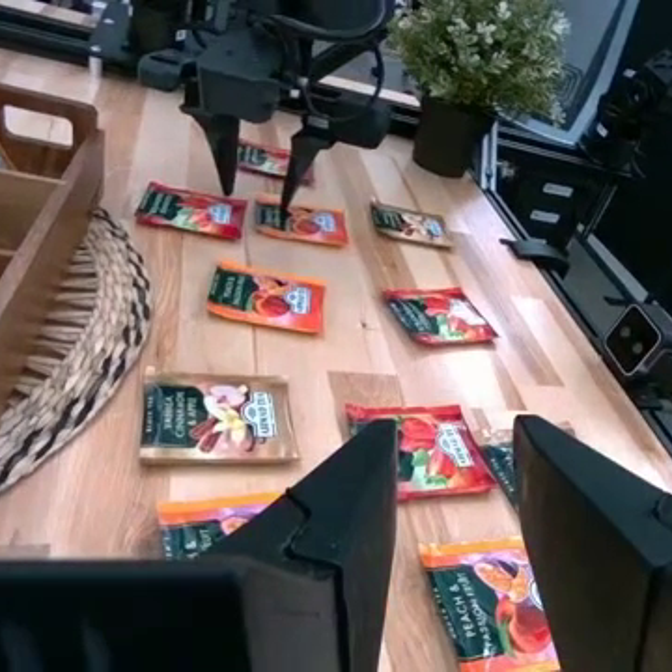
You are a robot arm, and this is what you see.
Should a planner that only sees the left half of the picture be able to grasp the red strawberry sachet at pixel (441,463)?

no

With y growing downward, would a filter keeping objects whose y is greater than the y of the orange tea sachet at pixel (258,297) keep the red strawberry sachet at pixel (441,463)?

yes

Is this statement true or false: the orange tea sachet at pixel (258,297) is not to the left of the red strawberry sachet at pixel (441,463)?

false

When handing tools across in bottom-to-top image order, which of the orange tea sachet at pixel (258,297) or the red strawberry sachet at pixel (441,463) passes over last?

the orange tea sachet

